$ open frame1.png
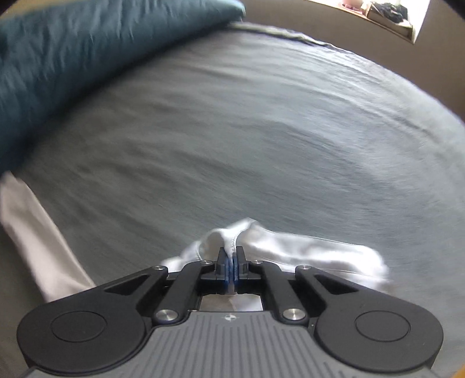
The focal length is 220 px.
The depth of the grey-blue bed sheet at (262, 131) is 0.39 m.
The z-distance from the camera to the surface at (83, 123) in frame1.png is 0.42 m.
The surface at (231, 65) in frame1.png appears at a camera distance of 0.53 m.
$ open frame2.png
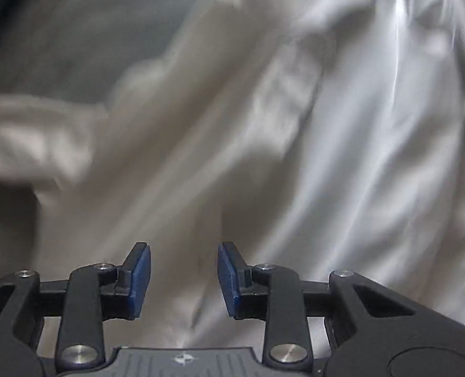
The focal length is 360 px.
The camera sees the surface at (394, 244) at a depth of 0.19 m.
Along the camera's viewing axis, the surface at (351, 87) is 0.23 m out.
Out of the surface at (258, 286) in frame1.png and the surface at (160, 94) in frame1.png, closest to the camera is the surface at (258, 286) in frame1.png.
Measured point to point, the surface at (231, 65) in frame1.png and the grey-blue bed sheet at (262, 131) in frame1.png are 0.28 m apart.
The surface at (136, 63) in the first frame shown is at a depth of 0.55 m.
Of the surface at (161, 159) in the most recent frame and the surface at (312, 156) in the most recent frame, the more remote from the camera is the surface at (161, 159) in the most recent frame.
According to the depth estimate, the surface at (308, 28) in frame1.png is 1.08 m from the camera.
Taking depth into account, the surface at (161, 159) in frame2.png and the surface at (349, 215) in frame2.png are 0.15 m apart.
